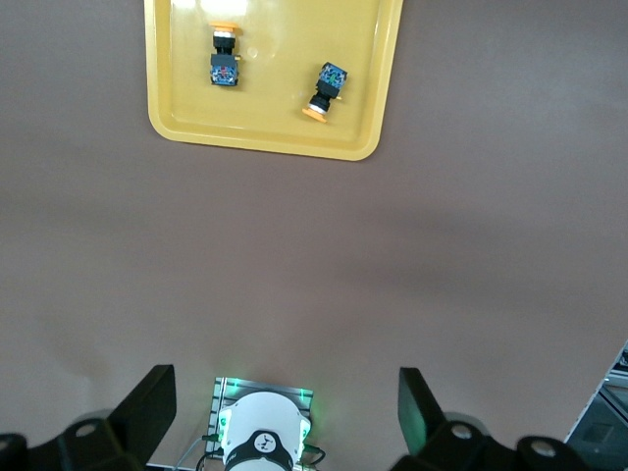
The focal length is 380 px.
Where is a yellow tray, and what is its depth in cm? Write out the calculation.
Location: (275, 137)
Endpoints: (147, 80), (389, 80)
Span in pixels = 389 - 147 = 242 px
Actual span ≈ 33.7 cm
Distance from the camera = focal length × actual span / span in pixels = 380 × 33.7 / 242 = 52.9 cm
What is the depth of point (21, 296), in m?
0.663
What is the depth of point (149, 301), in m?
0.674
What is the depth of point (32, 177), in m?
0.588
